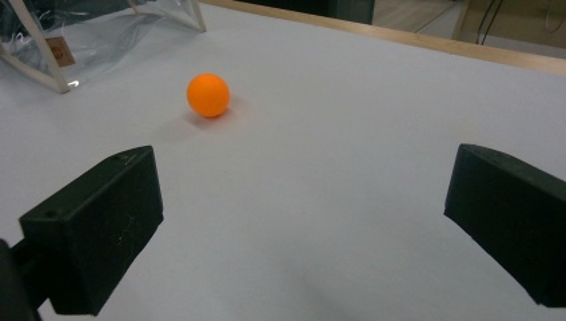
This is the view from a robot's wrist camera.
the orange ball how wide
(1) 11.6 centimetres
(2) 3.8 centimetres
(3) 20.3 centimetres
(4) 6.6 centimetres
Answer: 2
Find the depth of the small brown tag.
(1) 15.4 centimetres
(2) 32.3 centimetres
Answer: 2
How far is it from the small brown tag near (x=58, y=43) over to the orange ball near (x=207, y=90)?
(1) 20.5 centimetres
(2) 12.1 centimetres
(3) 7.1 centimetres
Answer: 1
